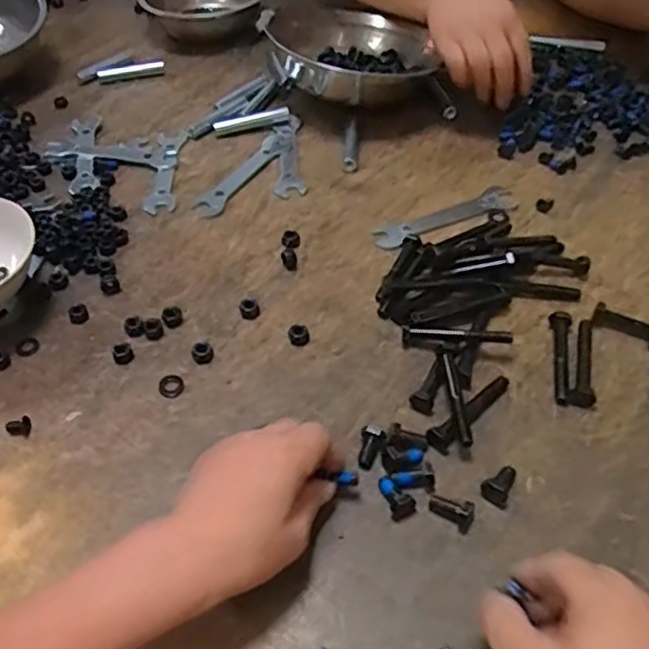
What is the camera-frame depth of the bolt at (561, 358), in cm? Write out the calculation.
Edges: (559, 311), (567, 405)
True size parallel to the image plane ≈ 7.1 cm
Size in pixels = √((567 - 559)² + (405 - 311)²) = 94 px
Focal length ≈ 660 px
Distance = focal length · true size / size in pixels = 660 · 7.1 / 94 = 49.9 cm
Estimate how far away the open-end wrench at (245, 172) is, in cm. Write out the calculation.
Edges: (200, 215), (292, 130)
True size parallel to the image plane ≈ 13.2 cm
Size in pixels = √((292 - 200)² + (215 - 130)²) = 125 px
Distance = focal length · true size / size in pixels = 660 · 13.2 / 125 = 69.7 cm
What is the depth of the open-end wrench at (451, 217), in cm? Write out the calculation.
Edges: (373, 240), (511, 196)
True size parallel to the image plane ≈ 13.7 cm
Size in pixels = √((511 - 373)² + (240 - 196)²) = 145 px
Distance = focal length · true size / size in pixels = 660 · 13.7 / 145 = 62.4 cm
